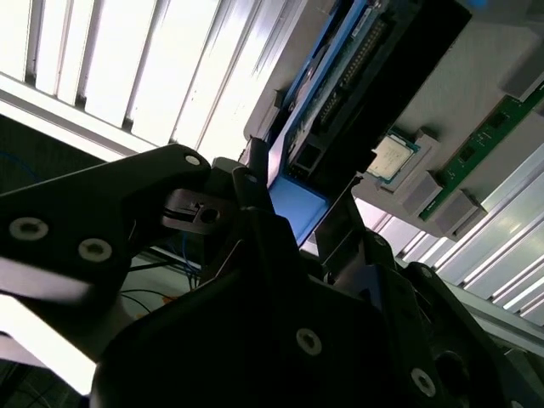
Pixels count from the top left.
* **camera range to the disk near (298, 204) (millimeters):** 119
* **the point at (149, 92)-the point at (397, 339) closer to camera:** point at (397, 339)
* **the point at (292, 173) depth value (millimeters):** 118
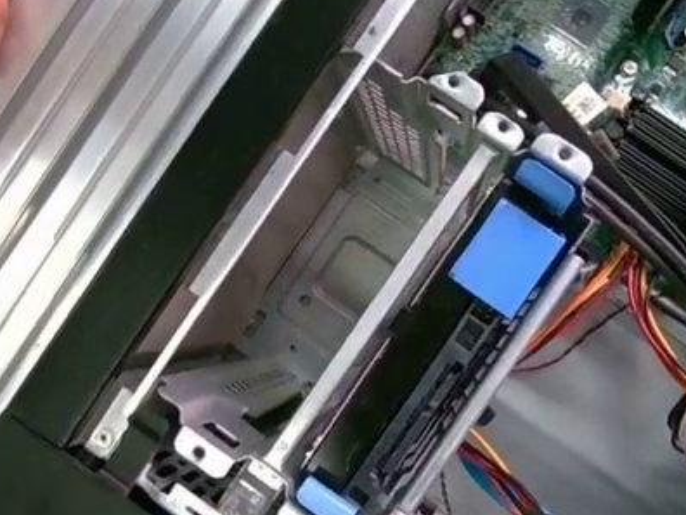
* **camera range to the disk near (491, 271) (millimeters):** 182
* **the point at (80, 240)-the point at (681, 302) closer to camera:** point at (681, 302)
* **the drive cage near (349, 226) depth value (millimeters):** 346
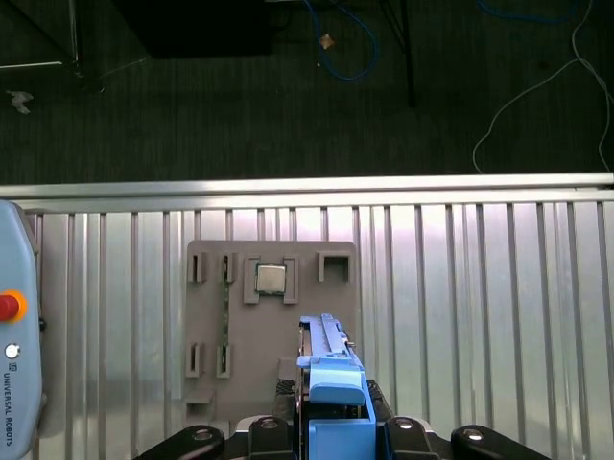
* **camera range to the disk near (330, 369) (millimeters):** 127
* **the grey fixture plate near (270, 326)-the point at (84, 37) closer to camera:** grey fixture plate near (270, 326)
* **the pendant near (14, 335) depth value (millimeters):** 419
